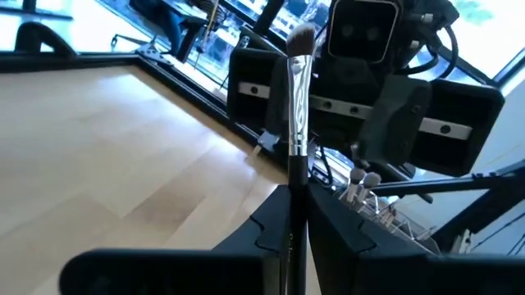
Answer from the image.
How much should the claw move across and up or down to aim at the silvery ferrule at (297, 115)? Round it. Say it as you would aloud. right by zero centimetres; up by three centimetres
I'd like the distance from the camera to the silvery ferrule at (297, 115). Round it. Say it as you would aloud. ten centimetres
